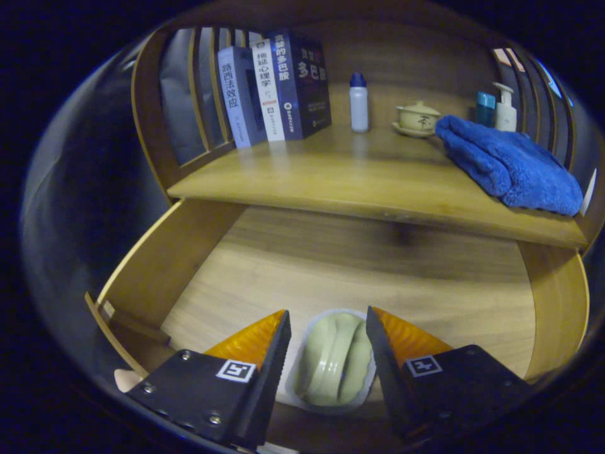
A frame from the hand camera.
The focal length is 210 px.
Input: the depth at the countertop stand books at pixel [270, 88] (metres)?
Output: 0.252
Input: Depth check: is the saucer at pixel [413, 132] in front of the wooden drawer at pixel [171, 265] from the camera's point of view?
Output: no
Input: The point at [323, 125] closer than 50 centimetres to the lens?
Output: yes
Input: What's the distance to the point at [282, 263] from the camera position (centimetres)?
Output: 25.6
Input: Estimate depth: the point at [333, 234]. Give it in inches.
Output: 11.2
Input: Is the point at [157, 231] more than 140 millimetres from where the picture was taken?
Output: yes
